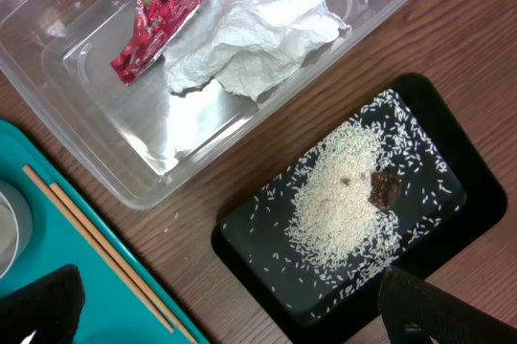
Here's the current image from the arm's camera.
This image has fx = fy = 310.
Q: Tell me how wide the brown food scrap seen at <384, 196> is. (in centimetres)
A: approximately 3.2cm
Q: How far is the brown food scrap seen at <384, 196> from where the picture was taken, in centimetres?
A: approximately 34.1cm
